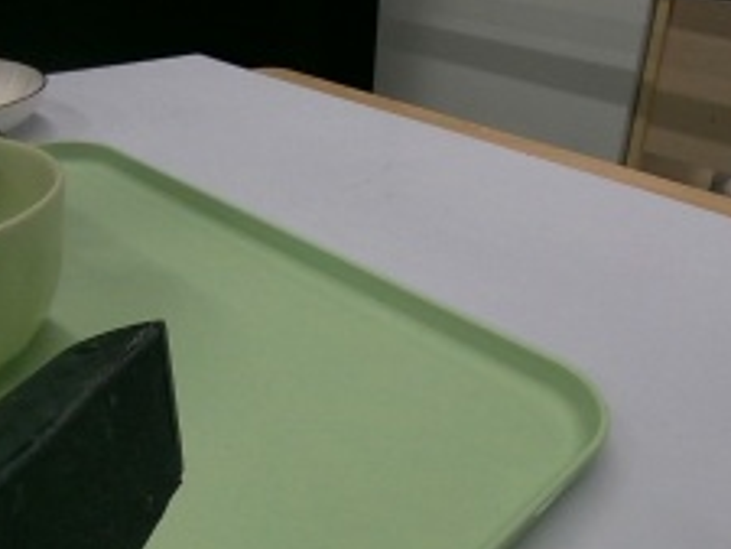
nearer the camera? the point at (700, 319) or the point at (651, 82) the point at (700, 319)
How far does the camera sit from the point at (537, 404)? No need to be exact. about 0.24 m
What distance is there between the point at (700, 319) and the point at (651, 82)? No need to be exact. about 1.22 m
